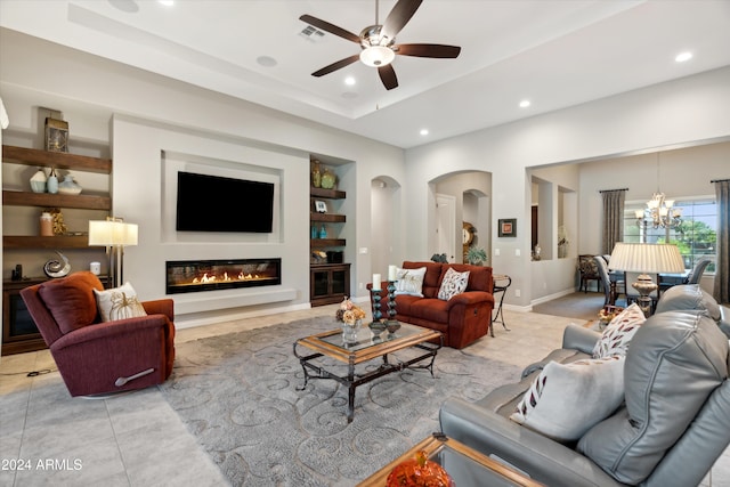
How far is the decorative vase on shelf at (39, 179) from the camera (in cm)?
411.3
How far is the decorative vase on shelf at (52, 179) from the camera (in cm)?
415.6
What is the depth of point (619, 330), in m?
1.803
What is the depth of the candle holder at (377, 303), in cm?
329.2
